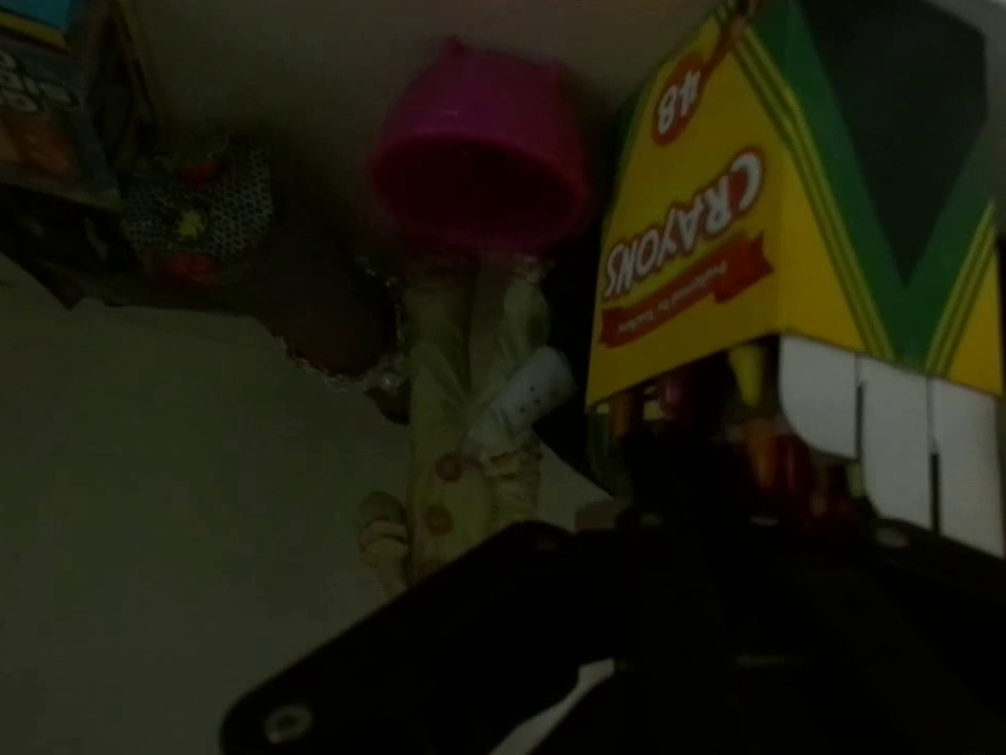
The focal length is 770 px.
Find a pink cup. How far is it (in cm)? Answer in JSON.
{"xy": [479, 187], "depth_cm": 21.9}
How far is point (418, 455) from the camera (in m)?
0.28
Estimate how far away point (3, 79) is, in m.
0.18
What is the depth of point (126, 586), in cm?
42.9
